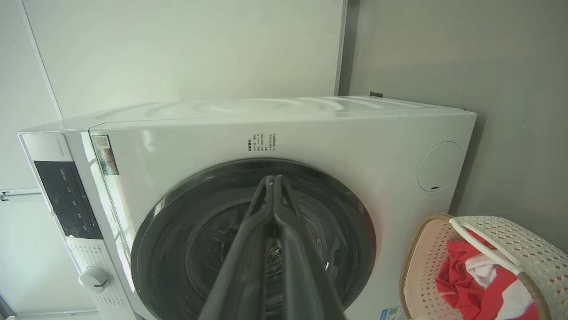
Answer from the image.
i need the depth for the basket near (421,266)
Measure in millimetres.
Around 485 mm.
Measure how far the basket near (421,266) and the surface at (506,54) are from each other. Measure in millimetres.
Around 456 mm.
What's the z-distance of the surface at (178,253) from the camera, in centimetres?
Around 42.7 cm.
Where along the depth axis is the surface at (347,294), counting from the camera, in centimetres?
Around 50.9 cm.
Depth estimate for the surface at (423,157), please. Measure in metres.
Around 0.434 m.
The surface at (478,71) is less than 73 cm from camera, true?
Yep.
